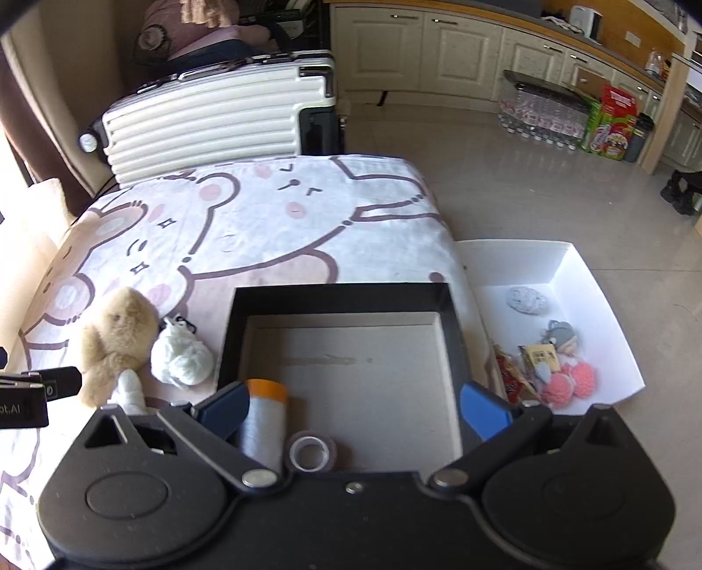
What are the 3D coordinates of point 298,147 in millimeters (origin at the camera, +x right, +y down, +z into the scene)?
(-111, -291, 552)

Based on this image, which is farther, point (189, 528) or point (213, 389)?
point (213, 389)

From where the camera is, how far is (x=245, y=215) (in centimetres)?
46.2

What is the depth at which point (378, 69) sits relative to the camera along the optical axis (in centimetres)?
110.3

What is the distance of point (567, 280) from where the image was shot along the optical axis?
1.780 ft

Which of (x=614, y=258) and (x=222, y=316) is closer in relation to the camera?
(x=222, y=316)

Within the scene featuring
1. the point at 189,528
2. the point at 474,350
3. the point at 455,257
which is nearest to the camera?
the point at 189,528

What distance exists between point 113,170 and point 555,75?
173.9 centimetres

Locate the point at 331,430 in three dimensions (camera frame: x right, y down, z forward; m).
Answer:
(-0.024, 0.114, 0.278)

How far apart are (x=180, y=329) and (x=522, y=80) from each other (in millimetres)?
1432

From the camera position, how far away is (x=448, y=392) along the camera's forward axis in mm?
296

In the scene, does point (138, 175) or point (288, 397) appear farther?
point (138, 175)

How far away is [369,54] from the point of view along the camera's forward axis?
1.05 metres

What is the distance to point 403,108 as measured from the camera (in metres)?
1.21

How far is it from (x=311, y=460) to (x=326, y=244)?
0.887 feet

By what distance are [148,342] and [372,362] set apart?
23.4 centimetres

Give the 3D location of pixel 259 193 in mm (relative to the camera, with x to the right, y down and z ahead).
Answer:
(-163, -182, 499)

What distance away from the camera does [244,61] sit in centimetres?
46.7

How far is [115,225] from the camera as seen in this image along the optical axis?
18.65 inches

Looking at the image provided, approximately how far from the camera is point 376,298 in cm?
31.0

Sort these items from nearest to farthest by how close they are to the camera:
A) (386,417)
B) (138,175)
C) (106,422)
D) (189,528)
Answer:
(189,528) → (106,422) → (386,417) → (138,175)

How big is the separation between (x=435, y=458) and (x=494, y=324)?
33.8 centimetres

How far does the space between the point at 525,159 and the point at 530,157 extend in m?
0.04
